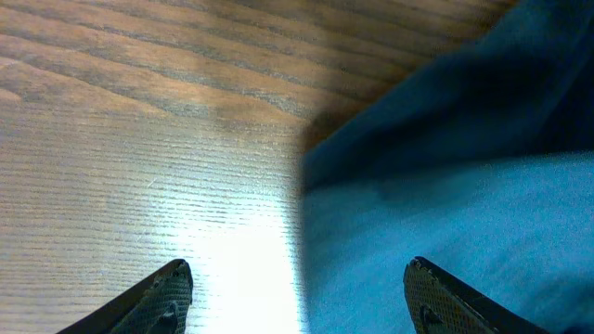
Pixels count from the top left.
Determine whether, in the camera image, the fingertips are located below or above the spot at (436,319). above
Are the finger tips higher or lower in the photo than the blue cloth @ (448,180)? lower
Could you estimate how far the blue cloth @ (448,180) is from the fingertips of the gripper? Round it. approx 14 centimetres
